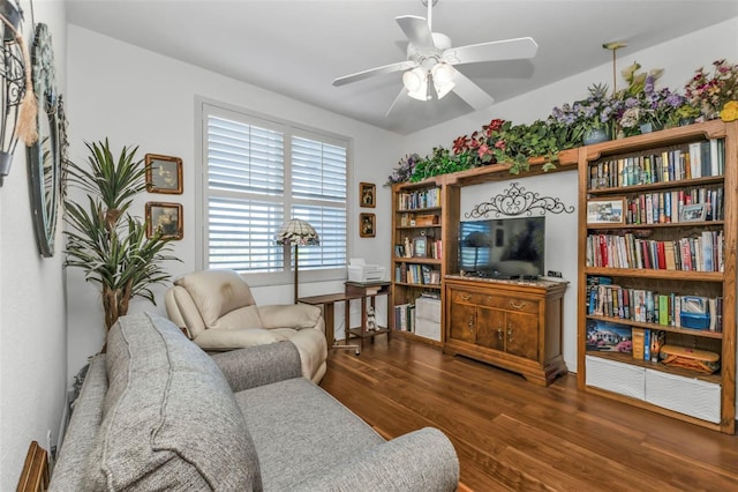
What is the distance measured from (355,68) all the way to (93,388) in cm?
288

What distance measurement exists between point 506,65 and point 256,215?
9.02ft

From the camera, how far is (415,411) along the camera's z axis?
2.34 m

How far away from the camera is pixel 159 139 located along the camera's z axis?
2.82m

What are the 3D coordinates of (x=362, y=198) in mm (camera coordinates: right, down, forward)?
(-82, -622, 4258)

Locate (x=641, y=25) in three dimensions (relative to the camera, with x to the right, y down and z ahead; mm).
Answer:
(1967, -1585, 2363)

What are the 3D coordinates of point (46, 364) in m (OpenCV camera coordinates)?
(-1.32, 0.48, 1.34)

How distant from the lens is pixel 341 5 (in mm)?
2146

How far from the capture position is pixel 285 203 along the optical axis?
3629 millimetres

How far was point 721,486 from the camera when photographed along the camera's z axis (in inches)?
64.8

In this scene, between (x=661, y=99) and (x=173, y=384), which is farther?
(x=661, y=99)

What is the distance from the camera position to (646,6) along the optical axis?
2162 millimetres

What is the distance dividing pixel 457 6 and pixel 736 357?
2.92 meters

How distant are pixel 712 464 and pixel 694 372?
2.21 feet

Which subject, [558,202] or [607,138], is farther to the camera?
[558,202]

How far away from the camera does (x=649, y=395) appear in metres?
2.38

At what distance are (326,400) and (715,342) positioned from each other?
285cm

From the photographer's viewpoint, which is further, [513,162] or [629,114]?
[513,162]

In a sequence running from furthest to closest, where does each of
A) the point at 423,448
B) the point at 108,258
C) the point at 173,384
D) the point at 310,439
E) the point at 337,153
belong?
the point at 337,153
the point at 108,258
the point at 310,439
the point at 423,448
the point at 173,384

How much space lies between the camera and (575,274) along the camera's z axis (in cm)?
307

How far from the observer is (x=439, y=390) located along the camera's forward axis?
2.67 metres

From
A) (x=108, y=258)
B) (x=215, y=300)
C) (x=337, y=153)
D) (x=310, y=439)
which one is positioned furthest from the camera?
(x=337, y=153)

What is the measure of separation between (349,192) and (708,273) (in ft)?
10.8
